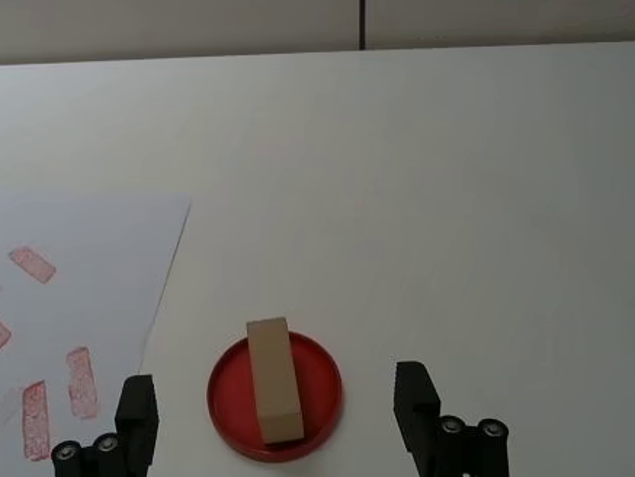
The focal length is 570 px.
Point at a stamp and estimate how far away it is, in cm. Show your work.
Pixel: (273, 380)
Edges: (265, 319), (283, 442)
Apparent span = sqrt((283 - 265)**2 + (442 - 319)**2) = 124 px
True span ~ 5.3 cm
Depth = focal length * true span / apparent span = 570 * 5.3 / 124 = 24.4 cm
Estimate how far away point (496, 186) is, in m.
0.354
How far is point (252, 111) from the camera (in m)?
0.425
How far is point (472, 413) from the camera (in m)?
0.260
